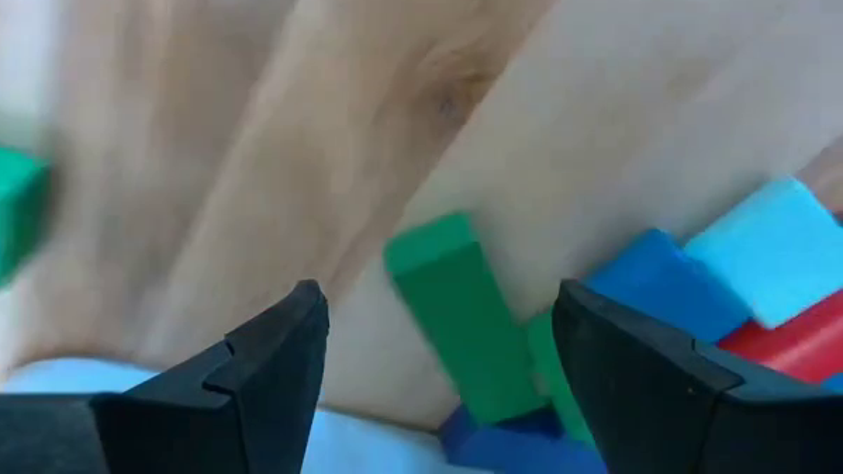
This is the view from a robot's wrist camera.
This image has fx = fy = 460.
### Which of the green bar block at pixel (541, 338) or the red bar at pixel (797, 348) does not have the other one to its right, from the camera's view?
the red bar

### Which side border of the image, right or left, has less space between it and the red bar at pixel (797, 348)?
right

